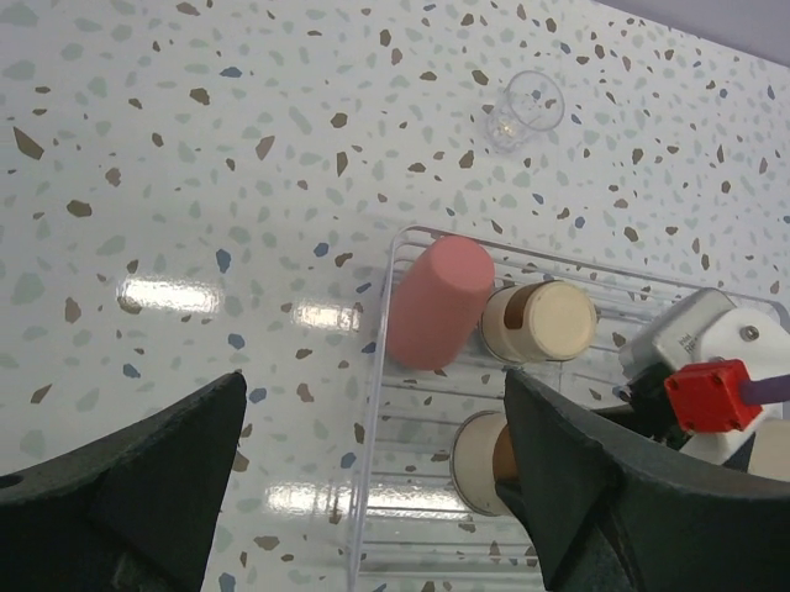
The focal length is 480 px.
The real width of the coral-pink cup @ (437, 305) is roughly 6.5 cm.
